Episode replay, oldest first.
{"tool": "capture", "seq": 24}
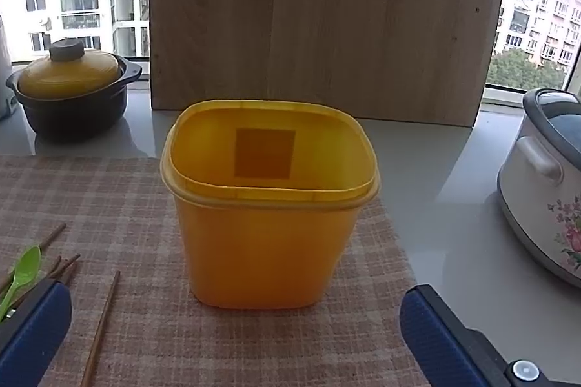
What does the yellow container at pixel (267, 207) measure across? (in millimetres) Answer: 119 mm.
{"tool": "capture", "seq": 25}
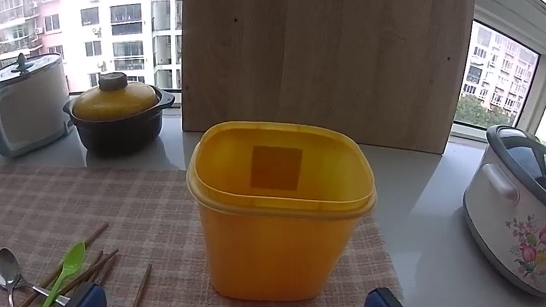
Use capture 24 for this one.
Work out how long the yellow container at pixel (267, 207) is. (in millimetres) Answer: 172 mm.
